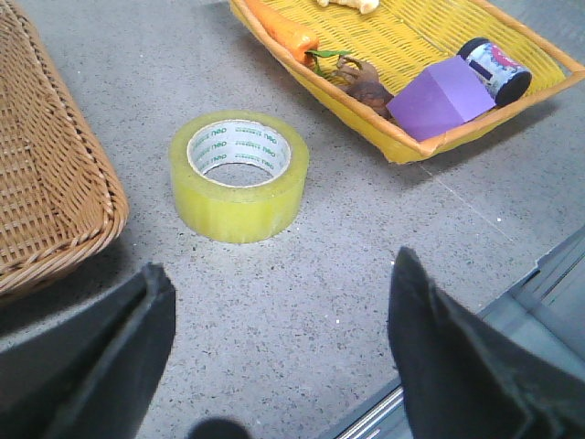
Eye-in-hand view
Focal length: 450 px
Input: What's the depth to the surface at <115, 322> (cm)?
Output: 8.4 centimeters.
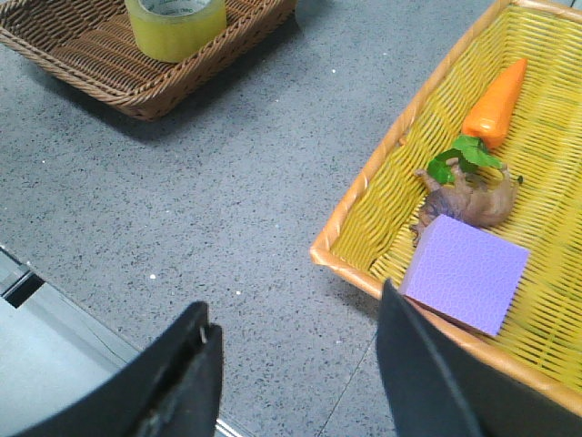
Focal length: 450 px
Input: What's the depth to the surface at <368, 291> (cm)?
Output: 28.9 centimeters.
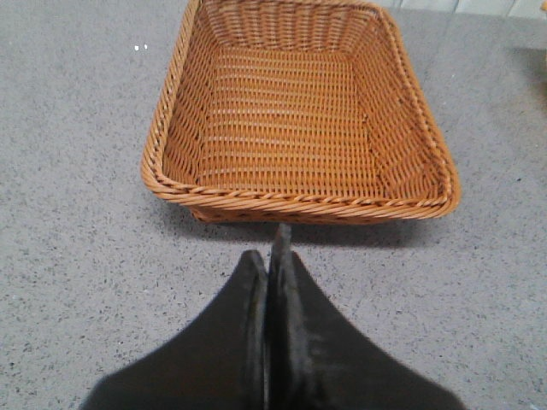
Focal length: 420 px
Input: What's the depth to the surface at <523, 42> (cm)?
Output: 64.8 centimeters.
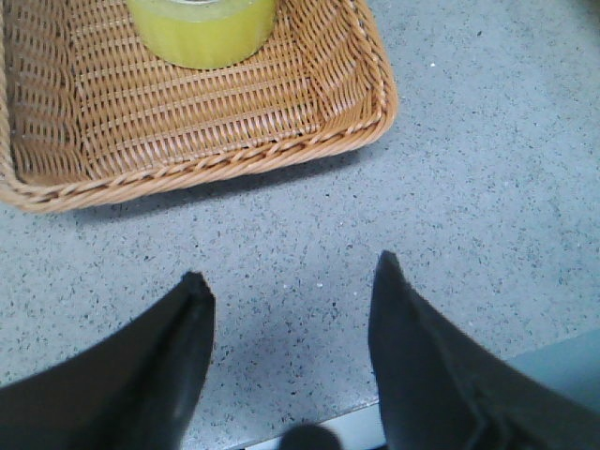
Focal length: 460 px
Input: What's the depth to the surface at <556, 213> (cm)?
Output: 33.1 centimeters.
